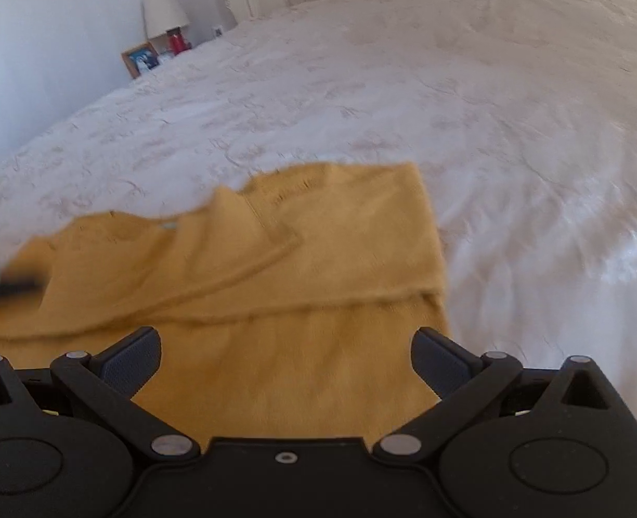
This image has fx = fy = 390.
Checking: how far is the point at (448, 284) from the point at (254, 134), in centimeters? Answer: That's roughly 31.9 cm.
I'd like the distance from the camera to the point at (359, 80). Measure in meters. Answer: Somewhere near 0.522 m.
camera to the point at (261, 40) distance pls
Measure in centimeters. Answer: About 86.9 cm.
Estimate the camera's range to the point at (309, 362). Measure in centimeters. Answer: It's roughly 19.8 cm from the lens.
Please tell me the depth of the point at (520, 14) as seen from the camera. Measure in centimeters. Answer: Roughly 56.4 cm.
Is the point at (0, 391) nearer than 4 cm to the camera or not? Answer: Nope
